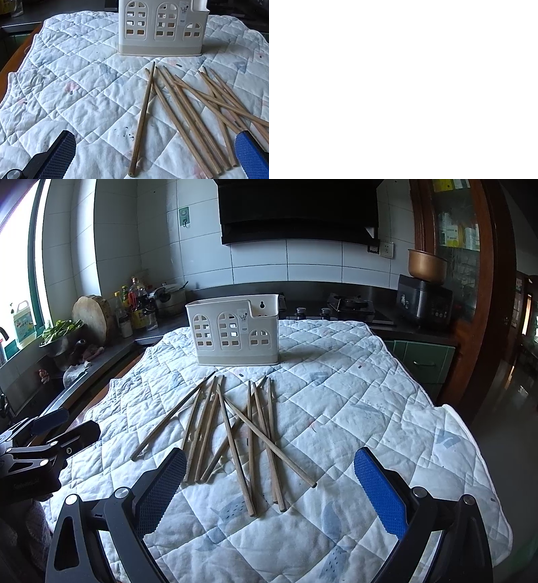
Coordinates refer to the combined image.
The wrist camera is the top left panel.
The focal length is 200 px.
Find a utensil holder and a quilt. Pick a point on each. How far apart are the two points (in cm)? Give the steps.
Utensil holder: at (162, 21), depth: about 38.7 cm
Quilt: at (76, 93), depth: about 30.6 cm
Difference across the image: about 19.9 cm
Depth difference = 38.7 - 30.6 = 8.1 cm
Straight-line distance = sqrt(difference across the image^2 + depth difference^2) = sqrt(19.9^2 + 8.1^2) = 21.5 cm
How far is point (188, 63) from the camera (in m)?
0.413
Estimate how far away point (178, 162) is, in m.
0.220
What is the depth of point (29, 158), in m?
0.196
